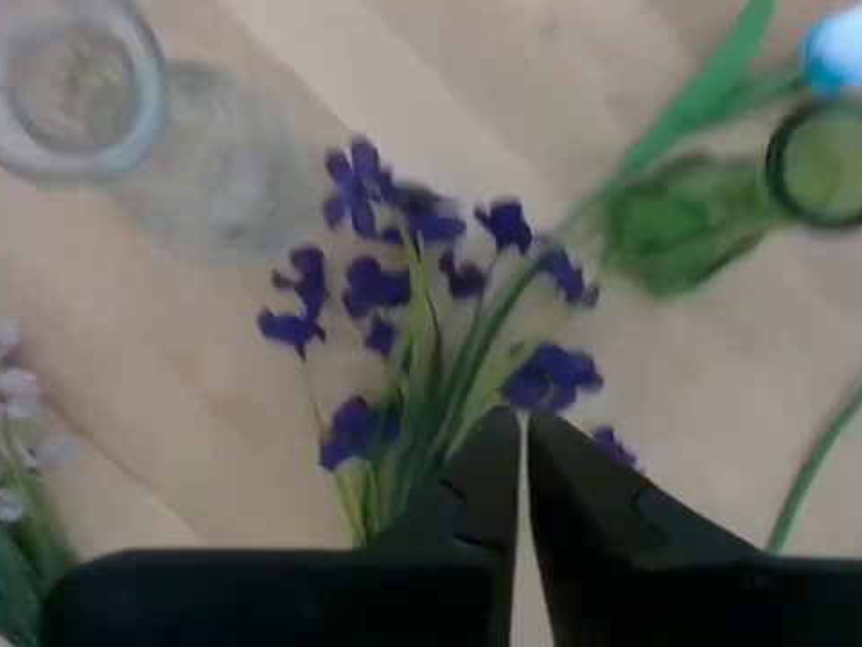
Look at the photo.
Relative to where the gripper currently aims, the thin green flower stem located at (803, 482) lies 15.2 cm right and 11.4 cm down.
For the fingertips to be even with the thin green flower stem located at (803, 482), the arm must advance 14.2 cm.
The end effector reaches the white tulip located at (855, 44) with its fingertips after moving 15.2 cm right, 8.2 cm up and 17.5 cm forward.
